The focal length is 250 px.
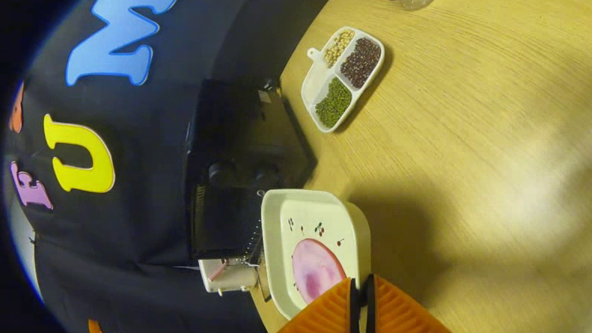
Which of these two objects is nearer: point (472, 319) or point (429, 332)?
point (429, 332)

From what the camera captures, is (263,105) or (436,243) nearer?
(436,243)

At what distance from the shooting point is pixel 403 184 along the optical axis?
0.714ft

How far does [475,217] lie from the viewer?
0.145 m

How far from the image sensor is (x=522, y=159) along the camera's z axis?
0.374ft

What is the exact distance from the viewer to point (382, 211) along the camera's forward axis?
239 mm

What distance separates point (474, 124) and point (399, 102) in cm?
9.3

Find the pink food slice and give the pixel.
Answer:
[316, 269]

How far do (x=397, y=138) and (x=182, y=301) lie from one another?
112.6cm

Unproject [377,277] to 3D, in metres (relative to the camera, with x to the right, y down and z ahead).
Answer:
(0.045, 0.075, 0.122)

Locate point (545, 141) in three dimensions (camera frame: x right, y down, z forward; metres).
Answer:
(0.168, -0.025, 0.097)

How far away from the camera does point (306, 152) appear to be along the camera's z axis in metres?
0.400

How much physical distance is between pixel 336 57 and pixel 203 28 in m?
0.328

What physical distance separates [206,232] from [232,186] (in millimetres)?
151

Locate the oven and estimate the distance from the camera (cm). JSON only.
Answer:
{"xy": [236, 167], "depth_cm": 32.2}

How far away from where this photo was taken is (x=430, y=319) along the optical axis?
0.072 metres

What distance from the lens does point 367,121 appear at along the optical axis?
0.272 m

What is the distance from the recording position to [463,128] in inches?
6.40

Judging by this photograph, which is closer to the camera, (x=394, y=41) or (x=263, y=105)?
(x=394, y=41)
